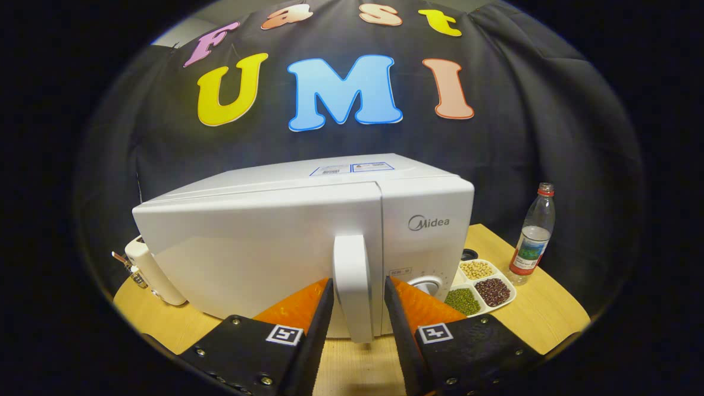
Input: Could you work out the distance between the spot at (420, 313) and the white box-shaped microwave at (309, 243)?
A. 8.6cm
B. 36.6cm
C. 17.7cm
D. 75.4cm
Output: A
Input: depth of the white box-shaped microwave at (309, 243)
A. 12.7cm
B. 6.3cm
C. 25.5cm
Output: A
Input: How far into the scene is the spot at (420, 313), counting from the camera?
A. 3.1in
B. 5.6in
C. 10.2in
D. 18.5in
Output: A
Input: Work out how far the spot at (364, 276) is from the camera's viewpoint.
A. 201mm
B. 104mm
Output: B
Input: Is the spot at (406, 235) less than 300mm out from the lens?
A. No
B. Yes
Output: B
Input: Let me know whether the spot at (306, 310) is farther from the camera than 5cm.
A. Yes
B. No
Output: A
